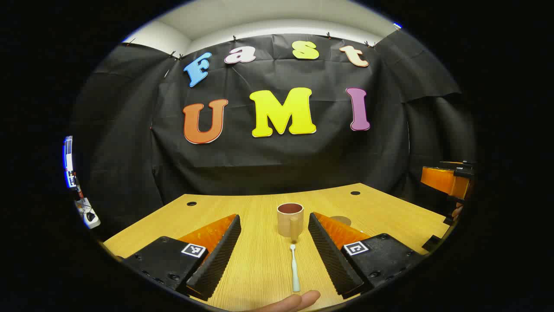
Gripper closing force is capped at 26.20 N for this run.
[request] Estimate depth: the point at column 311, row 80. Measure in inches.
[reply] 26 inches
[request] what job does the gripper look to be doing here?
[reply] It seems to be lining up to pick up something on the table, either the cup or the thin white-tipped tool in front of it.
[request] Tell me the distance from the camera to the table @ column 259, row 260. Measure in inches.
[reply] 9 inches
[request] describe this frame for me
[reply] A fisheye view of two gripper fingers with black-and-white markers over a wooden table holding a cup and a thin tool, with a hand at the bottom edge and colorful letters reading "Fast UMI" on a black backdrop.
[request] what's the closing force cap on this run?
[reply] 26.20 N
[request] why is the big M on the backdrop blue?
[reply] It isn't blue, the big M is yellow.
